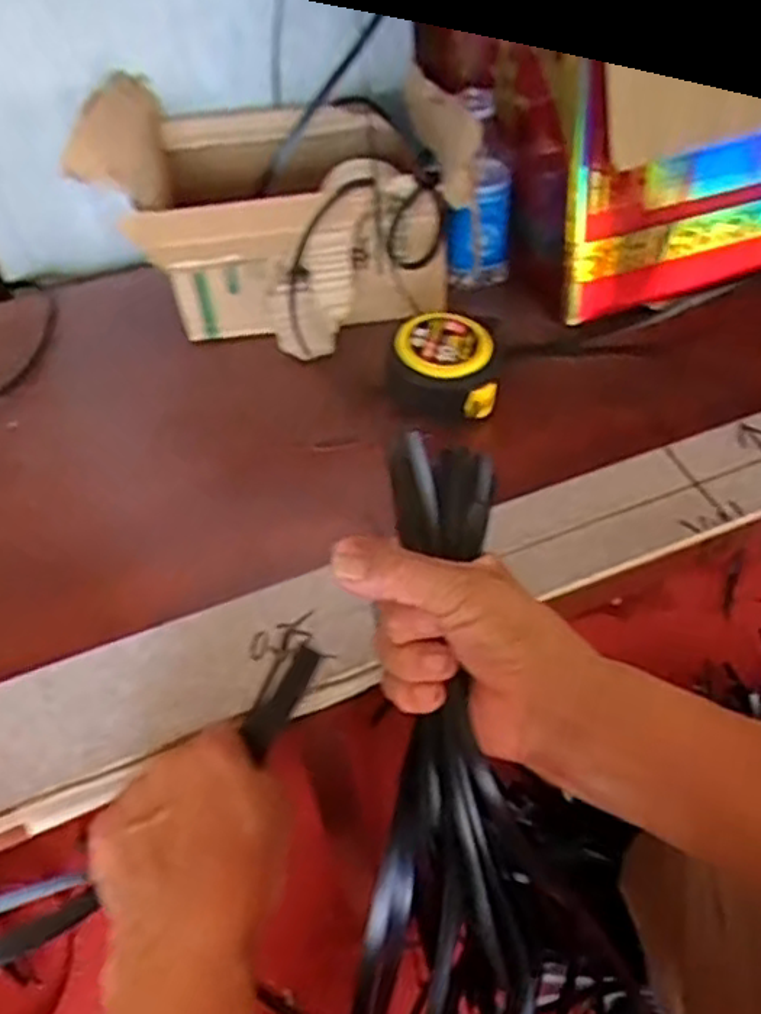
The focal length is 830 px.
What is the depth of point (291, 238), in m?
0.633
